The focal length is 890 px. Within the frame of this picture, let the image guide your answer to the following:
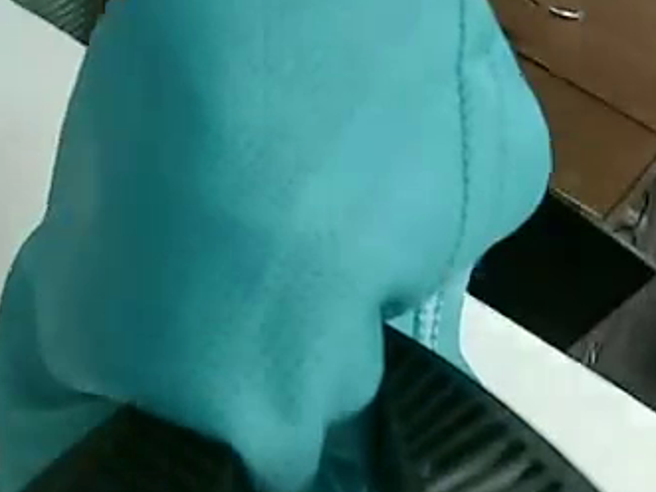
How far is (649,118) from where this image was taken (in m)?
1.230

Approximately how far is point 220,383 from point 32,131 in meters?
0.396

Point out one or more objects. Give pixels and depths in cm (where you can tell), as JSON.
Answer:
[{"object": "teal shirt", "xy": [290, 185]}, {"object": "wooden drawer cabinet", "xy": [617, 26], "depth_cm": 117.1}]

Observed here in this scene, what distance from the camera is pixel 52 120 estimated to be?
483 millimetres

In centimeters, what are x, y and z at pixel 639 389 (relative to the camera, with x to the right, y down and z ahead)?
(49.5, 22.9, 141.1)

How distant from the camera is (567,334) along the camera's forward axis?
3.885 feet

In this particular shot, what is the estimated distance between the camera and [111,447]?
0.106m

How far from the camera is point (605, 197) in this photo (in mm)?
1349

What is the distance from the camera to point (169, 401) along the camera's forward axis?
112 mm

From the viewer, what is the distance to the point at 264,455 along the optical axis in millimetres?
112

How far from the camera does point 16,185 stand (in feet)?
1.482

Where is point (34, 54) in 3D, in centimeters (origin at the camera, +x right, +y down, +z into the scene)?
(-16.4, -10.7, 50.6)

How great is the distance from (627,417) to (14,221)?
1.104 ft
